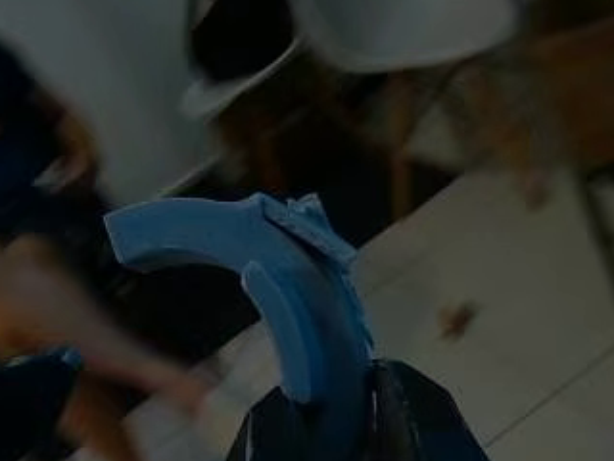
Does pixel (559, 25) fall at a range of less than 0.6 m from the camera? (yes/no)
no

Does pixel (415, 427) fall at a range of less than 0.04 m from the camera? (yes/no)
no

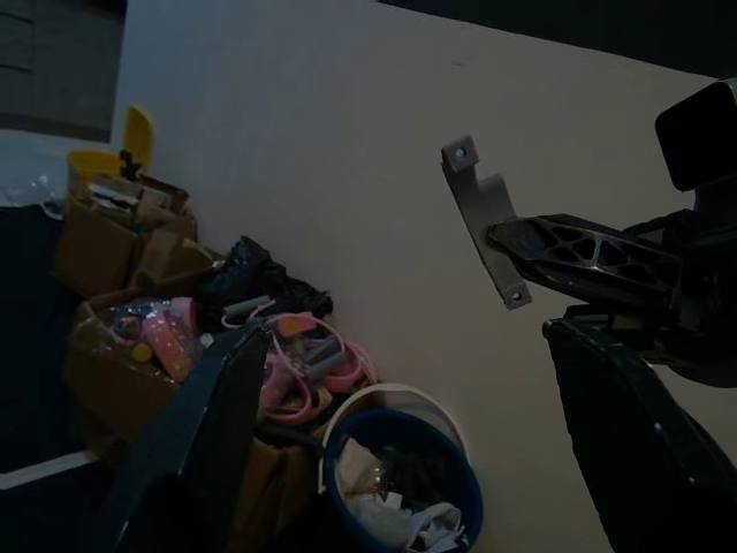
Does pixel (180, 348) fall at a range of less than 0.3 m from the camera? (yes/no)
no

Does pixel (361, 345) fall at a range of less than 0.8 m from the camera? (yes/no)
no

